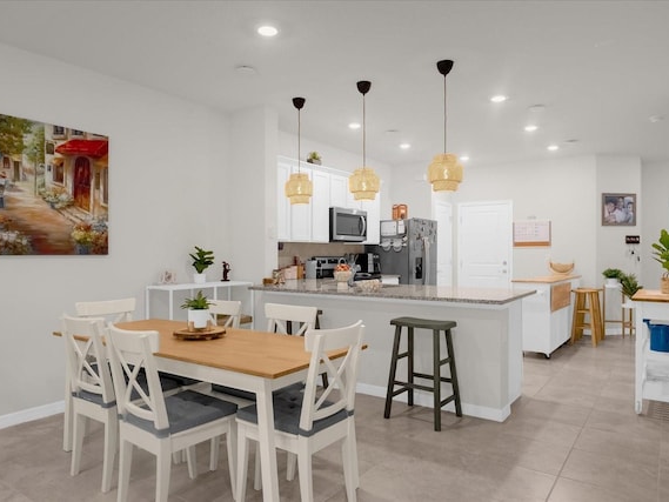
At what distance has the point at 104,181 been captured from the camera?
3934mm

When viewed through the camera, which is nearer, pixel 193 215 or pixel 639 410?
pixel 639 410

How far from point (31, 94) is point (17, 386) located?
210 cm

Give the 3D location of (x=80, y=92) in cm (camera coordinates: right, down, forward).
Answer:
(-200, -125, 382)

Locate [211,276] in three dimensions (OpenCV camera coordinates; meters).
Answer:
(-1.22, 0.26, 4.83)

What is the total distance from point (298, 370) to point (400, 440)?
1.39 metres

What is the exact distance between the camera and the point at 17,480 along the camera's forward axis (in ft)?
8.50

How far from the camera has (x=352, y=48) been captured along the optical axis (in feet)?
11.5

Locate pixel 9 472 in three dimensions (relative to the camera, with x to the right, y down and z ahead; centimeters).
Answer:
(-180, 123, 269)

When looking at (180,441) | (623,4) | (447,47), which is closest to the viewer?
(180,441)

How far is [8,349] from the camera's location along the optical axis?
3409 millimetres

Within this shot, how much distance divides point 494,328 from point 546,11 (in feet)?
6.89

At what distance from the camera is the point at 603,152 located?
6997 millimetres

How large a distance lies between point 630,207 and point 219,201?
5955 mm

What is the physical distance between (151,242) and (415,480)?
2965 millimetres

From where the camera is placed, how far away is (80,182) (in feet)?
12.4

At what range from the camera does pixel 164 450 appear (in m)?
2.13

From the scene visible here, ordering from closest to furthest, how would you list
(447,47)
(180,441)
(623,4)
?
(180,441) < (623,4) < (447,47)

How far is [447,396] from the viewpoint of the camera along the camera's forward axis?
12.2ft

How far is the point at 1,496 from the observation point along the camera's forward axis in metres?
2.42

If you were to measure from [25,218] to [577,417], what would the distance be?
4.25 meters

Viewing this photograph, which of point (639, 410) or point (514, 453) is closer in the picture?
point (514, 453)

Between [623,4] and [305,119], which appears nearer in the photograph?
[623,4]
